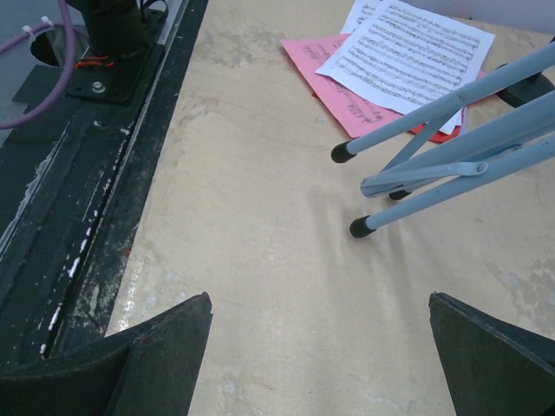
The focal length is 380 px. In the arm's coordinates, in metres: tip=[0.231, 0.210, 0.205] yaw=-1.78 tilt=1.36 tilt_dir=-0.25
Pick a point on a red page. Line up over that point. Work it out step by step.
Red page: at (326, 80)
Where the gripper would land: (277, 395)
Error right in the picture ≈ 0.043 m
Error up in the picture ≈ 0.407 m
Picture right, in the arm's axes = (cos(yaw), sin(yaw)) = (cos(-1.78), sin(-1.78)) = (-0.208, -0.978)
Picture up, in the arm's axes = (-sin(yaw), cos(yaw)) = (0.978, -0.208)
Move = error right * picture right + error up * picture up = 0.043 * (-0.208, -0.978) + 0.407 * (0.978, -0.208) = (0.389, -0.127) m
Target = tip + move = (0.231, 0.210) + (0.389, -0.127) = (0.620, 0.083) m
Distance to move = sqrt(0.389^2 + (-0.127)^2) = 0.409 m
Lined up before the move (within 0.02 m)? 0.409 >= 0.02, so no
